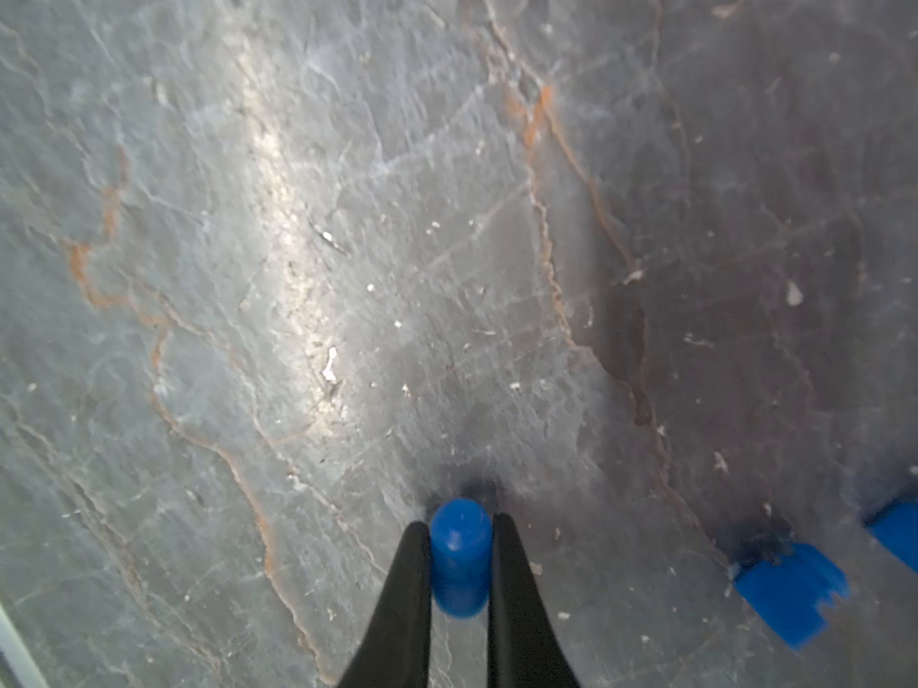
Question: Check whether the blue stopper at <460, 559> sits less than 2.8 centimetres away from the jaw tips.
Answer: yes

